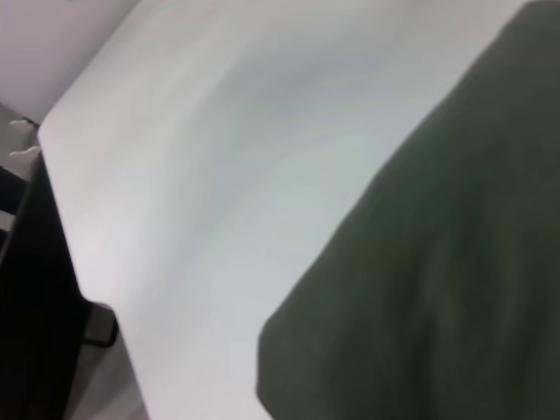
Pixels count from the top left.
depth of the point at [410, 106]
30.1 centimeters
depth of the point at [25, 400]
67.5 centimeters
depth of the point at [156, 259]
39.1 centimeters
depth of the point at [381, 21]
35.9 centimeters
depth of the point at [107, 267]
43.1 centimeters
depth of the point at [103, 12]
74.2 centimeters
